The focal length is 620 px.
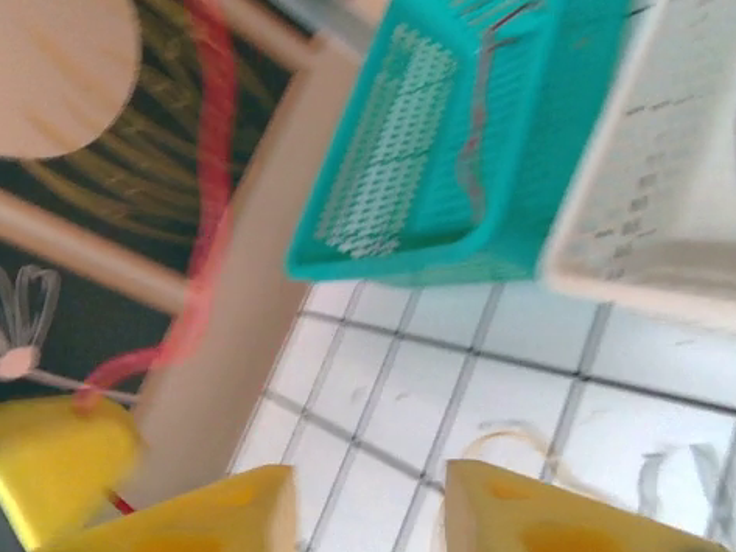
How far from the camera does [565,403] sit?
1.256 ft

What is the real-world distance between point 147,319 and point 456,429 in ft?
1.39

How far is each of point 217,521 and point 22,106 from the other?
0.70 m

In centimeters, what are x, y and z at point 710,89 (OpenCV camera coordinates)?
(21.0, -11.5, 37.6)

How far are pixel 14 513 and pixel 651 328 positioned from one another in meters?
0.33

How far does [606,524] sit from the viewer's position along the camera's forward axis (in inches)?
2.78

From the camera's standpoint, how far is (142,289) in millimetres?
712

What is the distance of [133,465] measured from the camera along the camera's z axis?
7.15 inches

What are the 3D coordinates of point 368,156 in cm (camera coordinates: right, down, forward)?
(0.0, -11.7, 59.8)

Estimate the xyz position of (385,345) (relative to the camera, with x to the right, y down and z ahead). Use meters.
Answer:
(0.015, 0.064, 0.561)

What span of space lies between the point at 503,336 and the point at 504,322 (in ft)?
0.04

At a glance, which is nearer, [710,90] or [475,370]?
[710,90]

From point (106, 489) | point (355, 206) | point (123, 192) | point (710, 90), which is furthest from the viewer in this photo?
point (123, 192)

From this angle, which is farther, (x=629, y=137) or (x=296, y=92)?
(x=296, y=92)

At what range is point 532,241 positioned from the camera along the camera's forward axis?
1.302 feet

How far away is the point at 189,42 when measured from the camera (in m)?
0.73

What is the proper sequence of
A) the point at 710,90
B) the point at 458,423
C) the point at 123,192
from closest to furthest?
the point at 710,90 → the point at 458,423 → the point at 123,192

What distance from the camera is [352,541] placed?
0.48 meters

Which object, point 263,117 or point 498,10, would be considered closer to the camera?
point 498,10

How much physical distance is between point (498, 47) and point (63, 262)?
519mm

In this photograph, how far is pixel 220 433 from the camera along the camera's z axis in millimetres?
757

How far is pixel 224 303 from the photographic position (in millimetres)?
761

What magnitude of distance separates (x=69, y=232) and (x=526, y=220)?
51.4 centimetres
